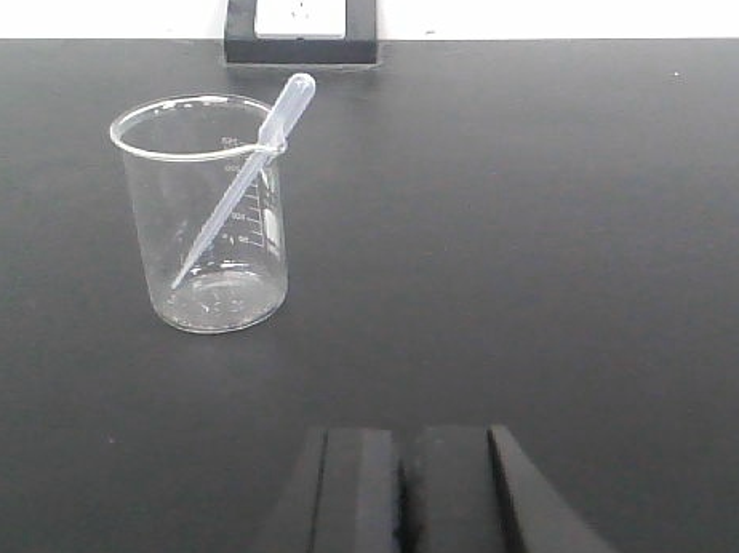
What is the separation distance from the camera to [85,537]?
29.6cm

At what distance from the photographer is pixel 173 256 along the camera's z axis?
37.1 centimetres

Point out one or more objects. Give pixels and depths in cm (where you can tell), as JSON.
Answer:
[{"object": "small glass beaker", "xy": [203, 219]}, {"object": "black countertop", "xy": [615, 238], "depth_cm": 47.5}, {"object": "transparent chemical", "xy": [235, 194]}]

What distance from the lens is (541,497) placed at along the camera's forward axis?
0.094m

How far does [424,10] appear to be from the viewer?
837 mm

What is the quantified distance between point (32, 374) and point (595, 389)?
0.260m

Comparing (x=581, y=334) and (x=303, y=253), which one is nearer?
(x=581, y=334)

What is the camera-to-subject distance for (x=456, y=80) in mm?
734

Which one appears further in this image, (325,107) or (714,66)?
(714,66)

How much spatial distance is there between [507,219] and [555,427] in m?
0.191

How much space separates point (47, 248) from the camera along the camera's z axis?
18.82 inches

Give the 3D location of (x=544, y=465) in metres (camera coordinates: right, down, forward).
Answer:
(0.071, 0.077, 0.318)

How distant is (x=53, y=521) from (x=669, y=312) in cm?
30.2

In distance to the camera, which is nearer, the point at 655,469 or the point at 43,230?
the point at 655,469

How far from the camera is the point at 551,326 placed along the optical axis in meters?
0.399

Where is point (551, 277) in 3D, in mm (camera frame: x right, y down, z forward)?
(102, 1, 440)

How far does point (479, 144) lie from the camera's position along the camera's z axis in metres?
0.603

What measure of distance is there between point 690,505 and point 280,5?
0.630 metres
